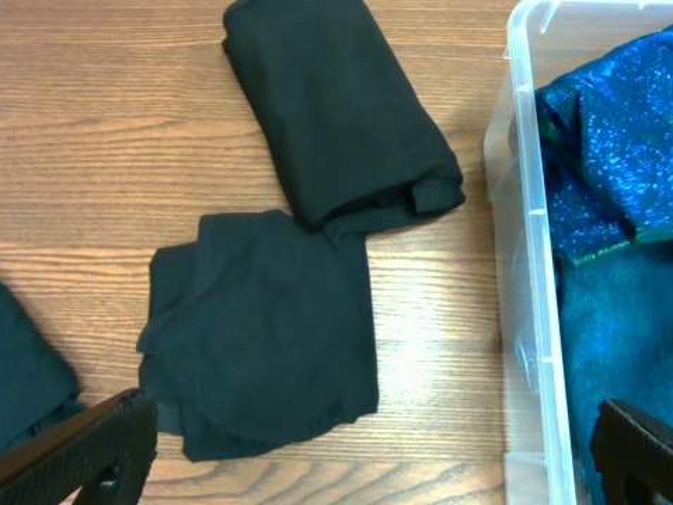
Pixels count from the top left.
Shift the hand to face the container near (565,32): how much over and up or down? Give it in inches.
Answer: 5.2 inches right, 2.8 inches up
Lateral offset, tool tip to the black garment near (366,167)? Give it in inches.
Answer: 0.2 inches left
Am I, at my fingertips, closer than 14 inches to the black cloth near (257,341)?
Answer: Yep
What is the remaining forward travel for the fingers to reach the black garment near (366,167)? Give it in inches.
Answer: 10.1 inches
